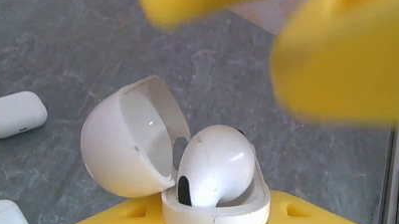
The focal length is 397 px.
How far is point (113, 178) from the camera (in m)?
0.07
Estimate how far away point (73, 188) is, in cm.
37.0
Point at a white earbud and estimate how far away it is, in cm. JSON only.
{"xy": [217, 168], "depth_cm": 7.5}
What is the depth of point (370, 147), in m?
0.56
